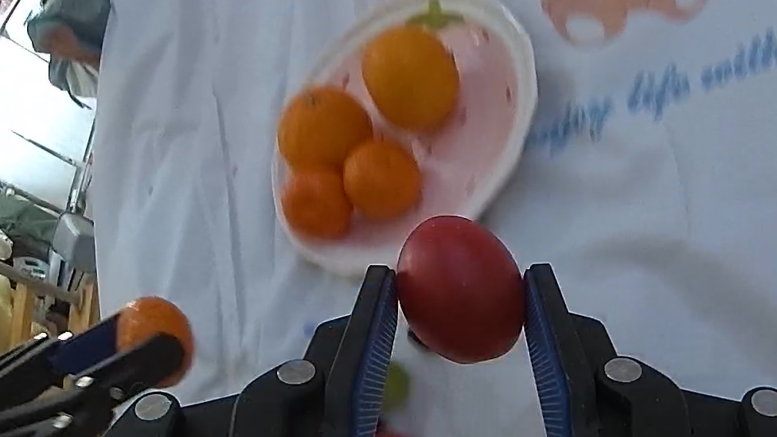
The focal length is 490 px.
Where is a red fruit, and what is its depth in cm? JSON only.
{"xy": [462, 298], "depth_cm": 11.0}
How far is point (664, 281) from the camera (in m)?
0.20
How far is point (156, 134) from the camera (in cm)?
44.3
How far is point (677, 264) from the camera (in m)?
0.20
